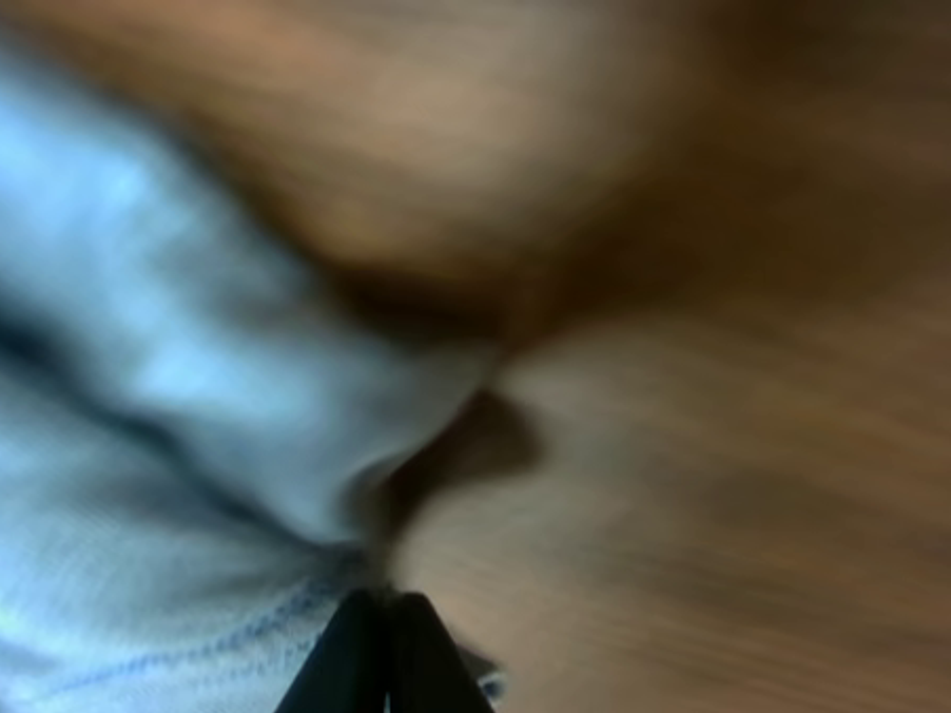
the fabric near (68,420) along-axis offset from the gripper tips - 0.035 metres
the fabric near (68,420) above/below tool axis (wrist cam) - up 0.013 metres
gripper lateral delta to the fabric near (68,420) - left 0.056 metres
